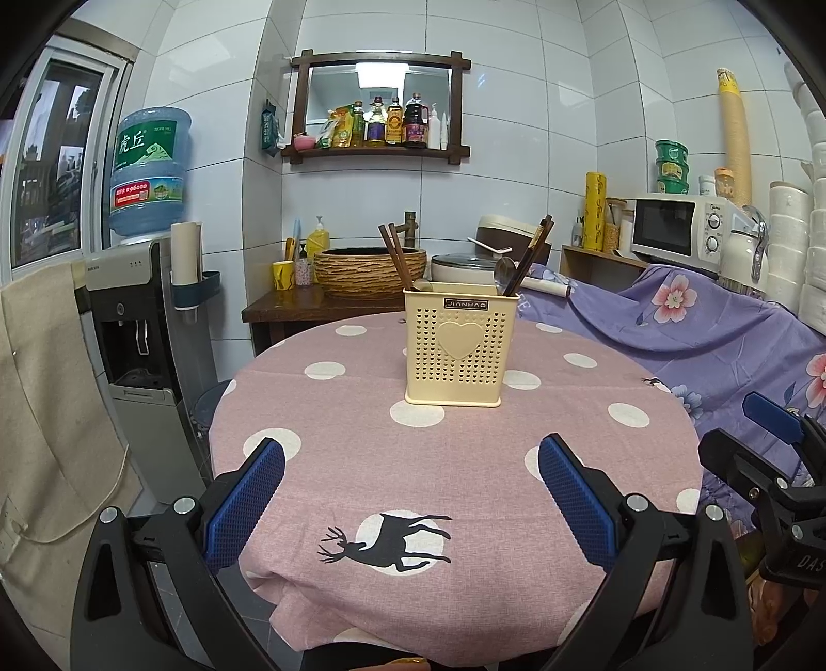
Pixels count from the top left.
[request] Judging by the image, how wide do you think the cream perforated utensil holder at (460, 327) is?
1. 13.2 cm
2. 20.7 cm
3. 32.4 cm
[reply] 1
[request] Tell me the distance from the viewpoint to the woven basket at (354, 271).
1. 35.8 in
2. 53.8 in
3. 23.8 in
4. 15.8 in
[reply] 1
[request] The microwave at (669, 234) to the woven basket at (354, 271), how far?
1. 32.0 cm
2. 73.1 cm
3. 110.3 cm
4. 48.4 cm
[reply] 3
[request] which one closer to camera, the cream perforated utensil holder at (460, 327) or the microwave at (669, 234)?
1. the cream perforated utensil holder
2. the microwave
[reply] 1
